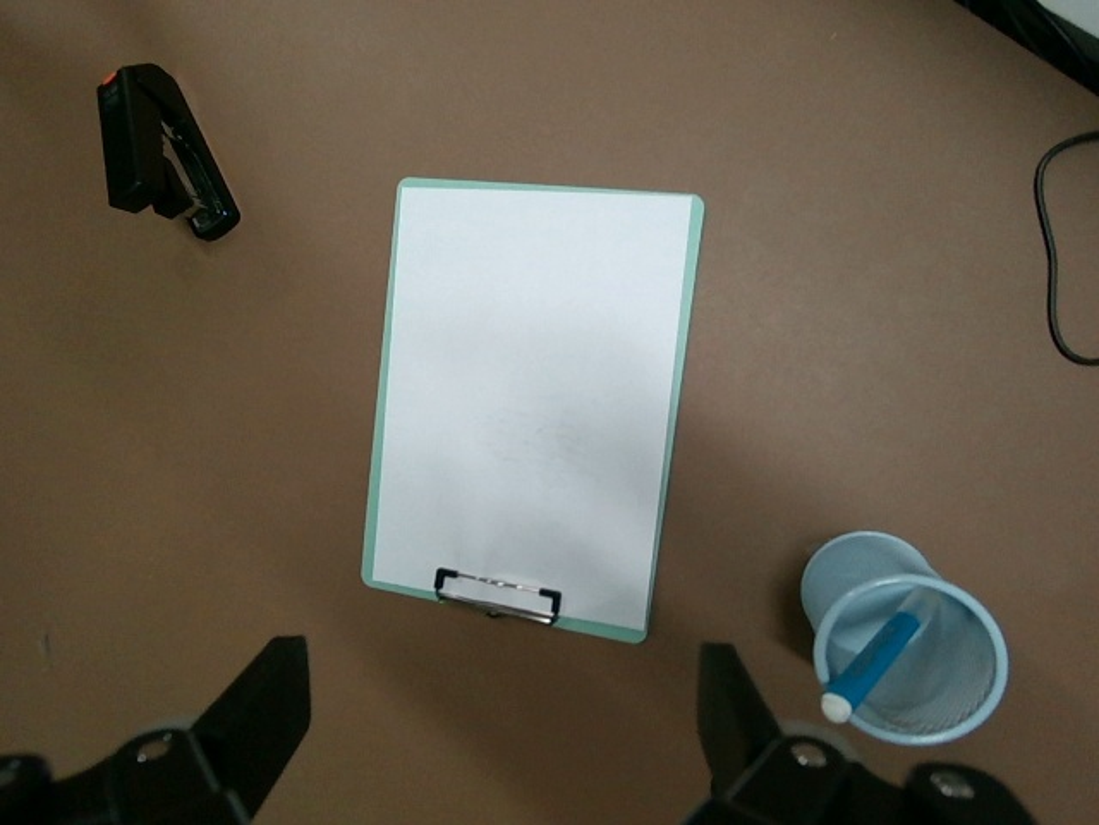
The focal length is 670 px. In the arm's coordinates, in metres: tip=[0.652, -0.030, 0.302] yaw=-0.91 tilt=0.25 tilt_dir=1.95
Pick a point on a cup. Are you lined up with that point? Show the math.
Cup: at (936, 674)
Where the gripper would land: (640, 481)
Offset right in the image ≈ 0.172 m
Offset up in the image ≈ -0.097 m
Image right, in the arm's axes = (cos(yaw), sin(yaw)) = (cos(-0.91), sin(-0.91)) = (0.614, -0.790)
Image up, in the arm's axes = (-sin(yaw), cos(yaw)) = (0.790, 0.614)
Move = offset right · image right + offset up · image up = 0.172 · (0.614, -0.790) + (-0.097) · (0.790, 0.614) = (0.029, -0.195) m
Goal = tip + move = (0.652, -0.030) + (0.029, -0.195) = (0.681, -0.225) m
Length of the move = √(0.029² + (-0.195)²) = 0.197 m
Lined up (within 0.02 m)? 0.197 ≥ 0.02, so no
